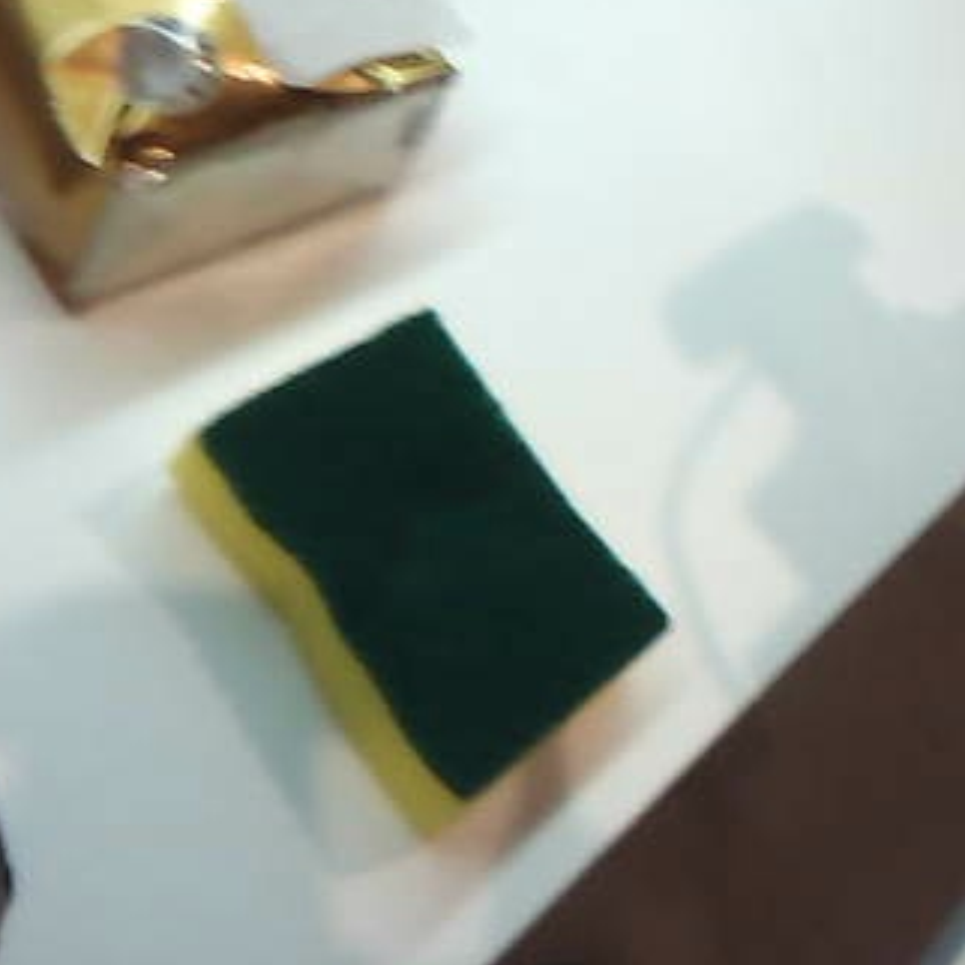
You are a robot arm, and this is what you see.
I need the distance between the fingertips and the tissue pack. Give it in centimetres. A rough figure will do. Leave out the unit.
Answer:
26
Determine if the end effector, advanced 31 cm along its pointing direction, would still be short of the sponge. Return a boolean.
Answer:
False
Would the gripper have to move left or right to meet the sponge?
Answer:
left
